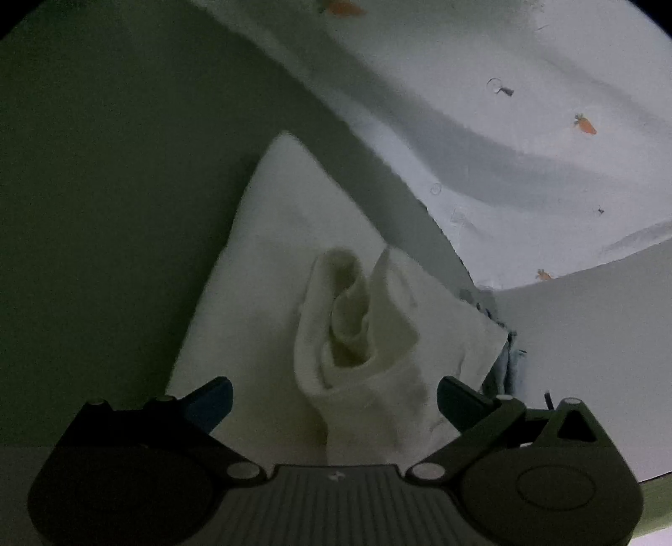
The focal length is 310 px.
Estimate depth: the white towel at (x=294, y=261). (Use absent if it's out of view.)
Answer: ~10.1 in
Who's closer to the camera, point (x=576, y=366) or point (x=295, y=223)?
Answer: point (x=295, y=223)
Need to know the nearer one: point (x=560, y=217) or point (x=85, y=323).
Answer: point (x=85, y=323)
